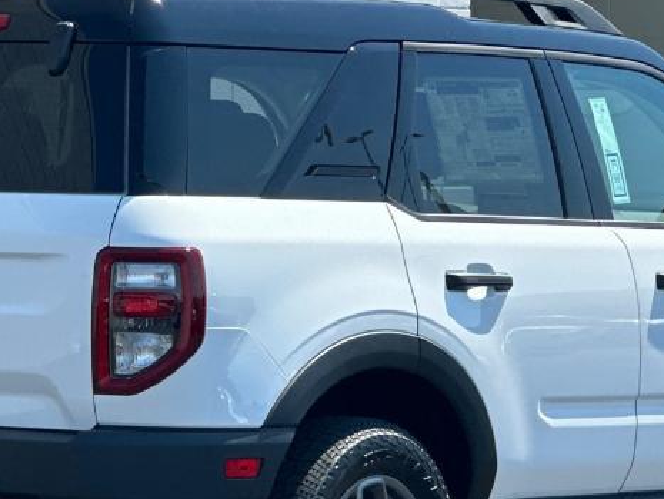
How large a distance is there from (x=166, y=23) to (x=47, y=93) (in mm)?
370

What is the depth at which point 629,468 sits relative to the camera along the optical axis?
11.2 m

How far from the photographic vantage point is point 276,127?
10066 millimetres

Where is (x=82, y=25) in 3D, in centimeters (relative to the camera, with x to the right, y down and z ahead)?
(-67, -60, 973)

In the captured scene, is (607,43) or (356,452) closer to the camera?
(356,452)

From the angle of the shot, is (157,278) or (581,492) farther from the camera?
(581,492)

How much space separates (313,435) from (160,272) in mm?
819

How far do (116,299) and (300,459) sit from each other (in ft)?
2.62

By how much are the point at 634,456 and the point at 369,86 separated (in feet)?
5.17

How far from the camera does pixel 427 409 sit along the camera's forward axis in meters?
10.6

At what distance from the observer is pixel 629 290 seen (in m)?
11.1

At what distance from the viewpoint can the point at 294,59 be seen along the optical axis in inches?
404

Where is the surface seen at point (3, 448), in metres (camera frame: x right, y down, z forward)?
(-0.85, 0.51, 9.45)

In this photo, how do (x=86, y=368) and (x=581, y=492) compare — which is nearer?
(x=86, y=368)

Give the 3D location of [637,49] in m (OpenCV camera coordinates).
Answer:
(1.00, -0.65, 11.88)

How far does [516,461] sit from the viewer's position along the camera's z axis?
1068cm

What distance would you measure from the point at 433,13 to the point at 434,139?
0.44 m

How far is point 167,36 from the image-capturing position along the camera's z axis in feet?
32.0

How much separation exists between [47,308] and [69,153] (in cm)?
45

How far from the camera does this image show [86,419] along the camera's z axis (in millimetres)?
9395

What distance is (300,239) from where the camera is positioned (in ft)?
32.1
